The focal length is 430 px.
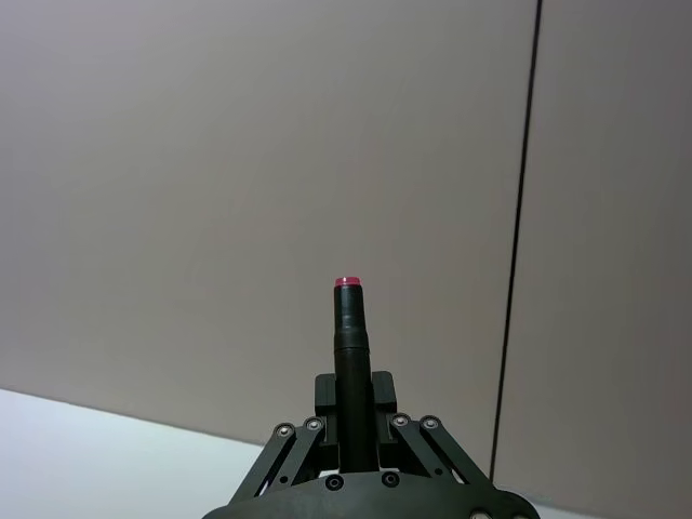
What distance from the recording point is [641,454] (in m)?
0.434

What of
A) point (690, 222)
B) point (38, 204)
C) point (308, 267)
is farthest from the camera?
point (38, 204)

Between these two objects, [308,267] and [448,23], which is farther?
[308,267]

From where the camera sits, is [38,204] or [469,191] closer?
[469,191]

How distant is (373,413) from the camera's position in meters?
0.141

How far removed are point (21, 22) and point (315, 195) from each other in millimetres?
386

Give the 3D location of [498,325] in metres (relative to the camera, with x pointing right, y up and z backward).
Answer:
(0.159, -0.068, -0.435)

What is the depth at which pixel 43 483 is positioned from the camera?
46.3 cm

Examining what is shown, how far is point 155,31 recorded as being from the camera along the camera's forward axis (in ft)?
1.432

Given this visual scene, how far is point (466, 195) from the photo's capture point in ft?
1.326

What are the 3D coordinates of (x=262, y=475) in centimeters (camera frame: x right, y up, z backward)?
(-2.2, -5.9, -11.6)

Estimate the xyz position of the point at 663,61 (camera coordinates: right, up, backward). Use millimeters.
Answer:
(250, 156, -331)

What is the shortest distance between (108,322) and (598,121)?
0.615 m

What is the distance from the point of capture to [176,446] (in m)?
0.513

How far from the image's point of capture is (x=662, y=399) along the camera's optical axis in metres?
0.411

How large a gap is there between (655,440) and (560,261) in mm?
214

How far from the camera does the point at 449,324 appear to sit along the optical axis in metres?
0.449

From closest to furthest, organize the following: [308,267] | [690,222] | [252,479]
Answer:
[252,479] < [690,222] < [308,267]

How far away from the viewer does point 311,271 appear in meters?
0.474

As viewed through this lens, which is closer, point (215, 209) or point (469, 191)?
point (469, 191)

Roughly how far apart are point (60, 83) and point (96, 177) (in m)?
0.110

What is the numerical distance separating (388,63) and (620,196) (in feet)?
0.774

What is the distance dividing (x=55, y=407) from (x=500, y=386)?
0.578 m
